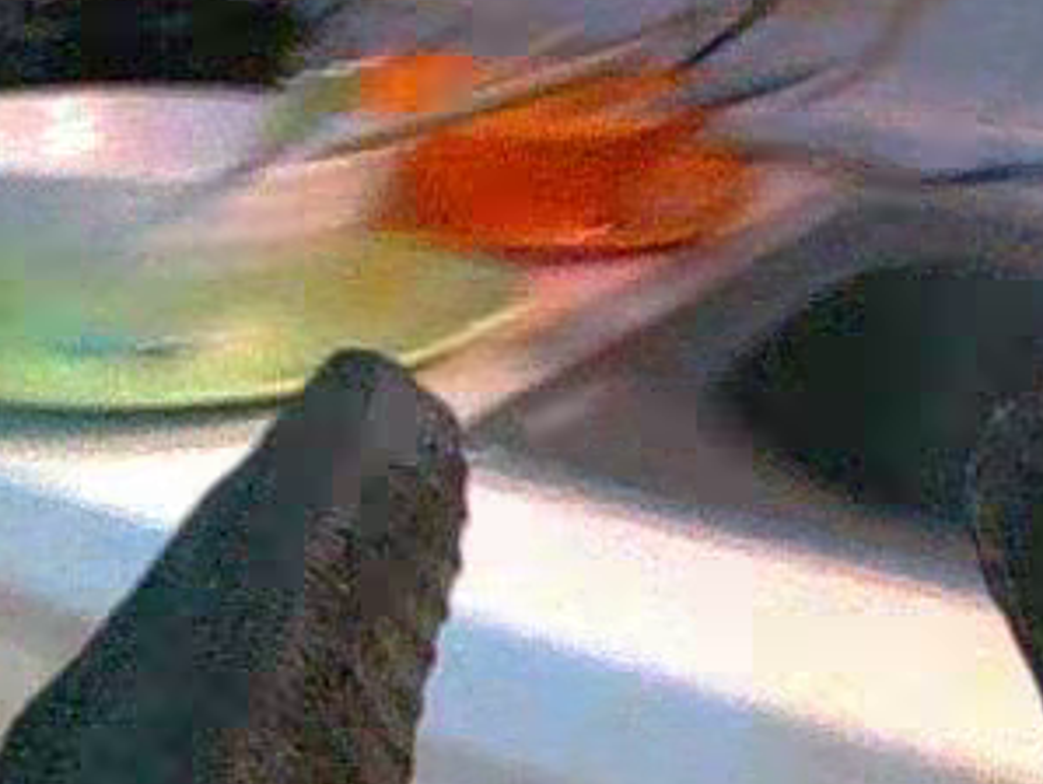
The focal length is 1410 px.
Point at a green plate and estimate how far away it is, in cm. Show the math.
Location: (138, 351)
Edge pixels: (149, 260), (152, 407)
Size in the image = √((152 - 149)² + (407 - 260)²) = 147 px
True size ≈ 4.2 cm
Depth = focal length × true size / size in the image = 1410 × 4.2 / 147 = 40.3 cm
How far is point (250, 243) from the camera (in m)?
0.398
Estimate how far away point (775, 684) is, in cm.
27.7
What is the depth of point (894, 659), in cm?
28.7
